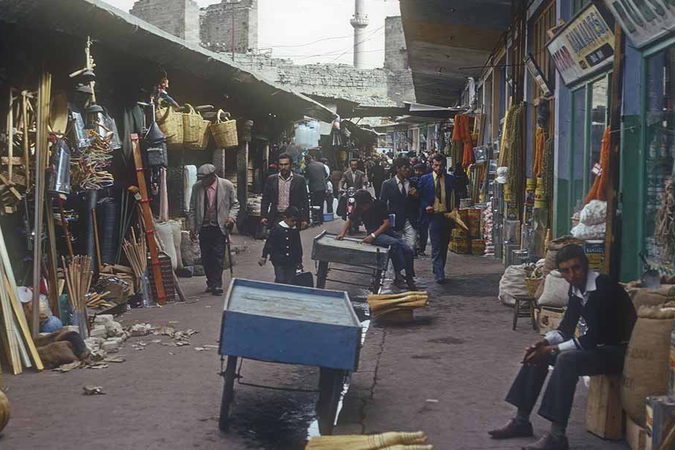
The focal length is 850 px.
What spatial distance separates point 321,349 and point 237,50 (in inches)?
1699

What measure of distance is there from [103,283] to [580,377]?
5.65m

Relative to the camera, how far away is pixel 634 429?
5.37 meters

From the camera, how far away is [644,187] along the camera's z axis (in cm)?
768

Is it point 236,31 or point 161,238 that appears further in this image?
point 236,31

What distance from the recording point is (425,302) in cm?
986

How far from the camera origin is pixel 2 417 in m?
5.45

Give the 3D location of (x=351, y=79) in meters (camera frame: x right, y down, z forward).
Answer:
(0.70, -7.27, 42.42)

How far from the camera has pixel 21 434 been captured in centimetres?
560

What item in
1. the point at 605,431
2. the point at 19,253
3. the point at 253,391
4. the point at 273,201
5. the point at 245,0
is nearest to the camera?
the point at 605,431

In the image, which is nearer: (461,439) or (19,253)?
(461,439)

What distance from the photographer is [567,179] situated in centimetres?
1110

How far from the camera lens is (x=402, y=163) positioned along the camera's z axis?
12.9 m

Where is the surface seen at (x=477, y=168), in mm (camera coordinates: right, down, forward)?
(3560, -1432, 21709)

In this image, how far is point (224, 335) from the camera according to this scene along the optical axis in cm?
531

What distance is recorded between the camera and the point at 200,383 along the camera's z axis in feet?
22.9

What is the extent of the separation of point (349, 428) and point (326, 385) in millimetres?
369

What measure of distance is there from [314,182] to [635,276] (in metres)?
14.1

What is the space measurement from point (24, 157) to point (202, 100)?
7520mm

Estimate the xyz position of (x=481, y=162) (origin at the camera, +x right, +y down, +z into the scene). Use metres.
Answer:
(3.32, -1.45, 19.64)

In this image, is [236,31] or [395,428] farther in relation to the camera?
[236,31]

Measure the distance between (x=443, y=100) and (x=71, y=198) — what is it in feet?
86.7

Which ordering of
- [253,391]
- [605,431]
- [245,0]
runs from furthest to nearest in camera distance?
1. [245,0]
2. [253,391]
3. [605,431]
